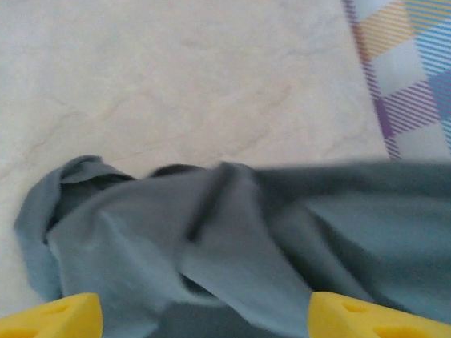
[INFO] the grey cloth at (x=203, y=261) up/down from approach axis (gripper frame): 1.6 inches down.
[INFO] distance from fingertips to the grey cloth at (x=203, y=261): 3.3 inches.
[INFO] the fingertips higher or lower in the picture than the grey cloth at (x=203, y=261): Lower.
